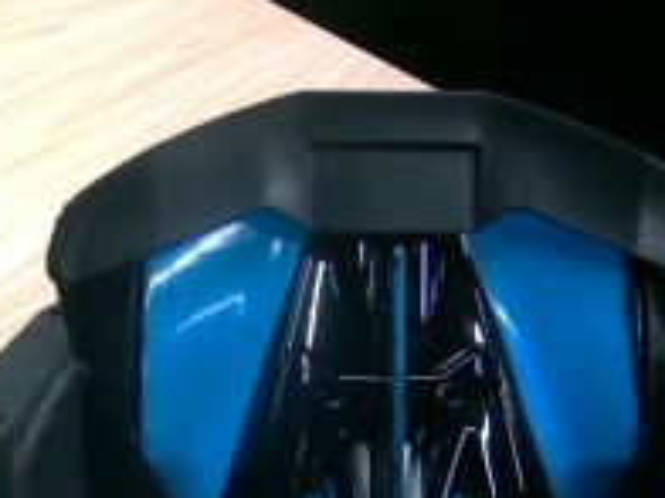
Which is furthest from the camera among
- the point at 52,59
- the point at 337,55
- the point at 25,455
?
the point at 337,55

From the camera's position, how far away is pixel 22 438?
6.6 cm

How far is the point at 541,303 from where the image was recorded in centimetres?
7.4

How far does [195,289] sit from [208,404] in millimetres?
12

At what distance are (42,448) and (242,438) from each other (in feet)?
0.064

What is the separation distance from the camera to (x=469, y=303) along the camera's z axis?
7.3 centimetres

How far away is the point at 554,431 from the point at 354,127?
3.7 cm

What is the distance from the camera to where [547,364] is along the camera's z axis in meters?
0.074

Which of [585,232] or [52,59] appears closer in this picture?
[585,232]

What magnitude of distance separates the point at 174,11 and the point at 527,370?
443mm

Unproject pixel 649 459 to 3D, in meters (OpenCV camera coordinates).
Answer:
(0.033, 0.022, 0.077)

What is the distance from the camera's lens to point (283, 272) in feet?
0.243

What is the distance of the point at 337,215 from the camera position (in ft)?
0.238

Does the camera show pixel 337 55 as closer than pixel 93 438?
No

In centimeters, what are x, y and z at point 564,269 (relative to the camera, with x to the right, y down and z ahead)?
(2.3, 0.2, 7.4)

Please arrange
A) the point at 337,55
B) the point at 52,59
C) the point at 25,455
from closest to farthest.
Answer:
the point at 25,455 → the point at 52,59 → the point at 337,55

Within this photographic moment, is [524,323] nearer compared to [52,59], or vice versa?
[524,323]

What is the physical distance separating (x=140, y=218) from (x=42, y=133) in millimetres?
302

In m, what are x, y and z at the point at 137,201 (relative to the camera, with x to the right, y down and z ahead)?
(-0.019, -0.005, 0.071)

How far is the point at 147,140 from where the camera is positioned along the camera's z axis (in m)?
0.363

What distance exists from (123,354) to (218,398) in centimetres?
1.1

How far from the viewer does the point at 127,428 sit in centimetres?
7.5

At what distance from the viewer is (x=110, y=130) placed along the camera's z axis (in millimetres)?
360
